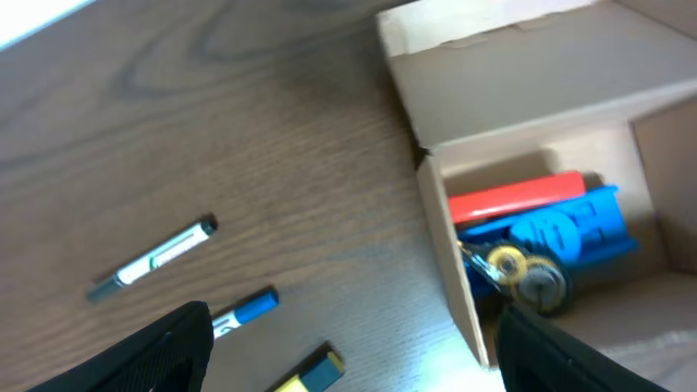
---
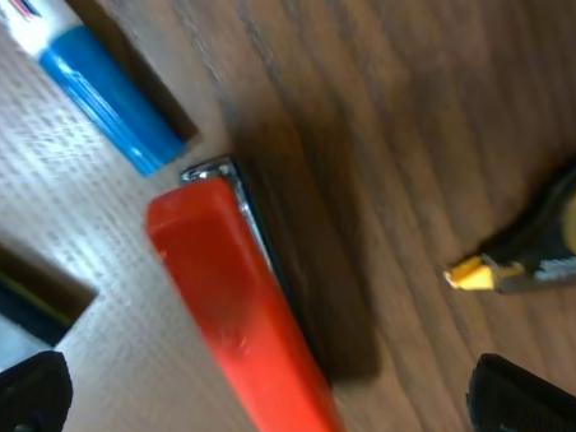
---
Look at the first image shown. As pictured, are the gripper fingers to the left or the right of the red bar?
left
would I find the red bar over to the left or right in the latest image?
left
